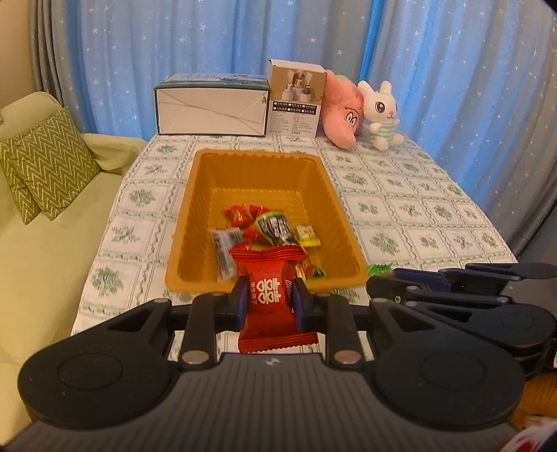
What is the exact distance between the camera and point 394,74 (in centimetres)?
69.5

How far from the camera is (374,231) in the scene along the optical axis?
412mm

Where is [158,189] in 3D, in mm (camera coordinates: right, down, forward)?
(-200, -53, 429)

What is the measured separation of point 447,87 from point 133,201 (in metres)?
1.050

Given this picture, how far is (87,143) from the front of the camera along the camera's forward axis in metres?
0.938

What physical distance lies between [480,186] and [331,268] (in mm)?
1143

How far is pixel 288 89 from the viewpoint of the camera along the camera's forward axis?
566 millimetres

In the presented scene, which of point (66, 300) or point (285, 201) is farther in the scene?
point (66, 300)

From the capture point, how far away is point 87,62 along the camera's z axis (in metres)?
0.798

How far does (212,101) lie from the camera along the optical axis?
0.548m

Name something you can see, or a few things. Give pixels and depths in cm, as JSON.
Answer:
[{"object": "white carton", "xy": [212, 110], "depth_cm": 56.4}, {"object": "pale green sofa", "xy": [52, 243], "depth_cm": 68.2}, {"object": "smaller printed box", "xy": [296, 97], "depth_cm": 58.0}, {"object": "white rabbit toy", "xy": [379, 111], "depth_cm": 58.7}, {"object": "orange tray", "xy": [195, 181], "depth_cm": 35.4}, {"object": "floral checked cloth", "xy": [400, 209], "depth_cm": 46.7}]

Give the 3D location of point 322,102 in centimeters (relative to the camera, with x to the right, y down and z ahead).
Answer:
(13.6, -31.0, 63.1)

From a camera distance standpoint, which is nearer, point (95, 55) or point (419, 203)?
point (419, 203)

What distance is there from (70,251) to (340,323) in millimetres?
929

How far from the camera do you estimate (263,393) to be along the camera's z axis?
4.8 centimetres

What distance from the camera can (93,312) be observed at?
24.6 centimetres

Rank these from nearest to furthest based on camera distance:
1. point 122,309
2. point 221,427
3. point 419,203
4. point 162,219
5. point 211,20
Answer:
point 221,427
point 122,309
point 162,219
point 419,203
point 211,20

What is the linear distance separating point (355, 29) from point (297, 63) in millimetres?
265
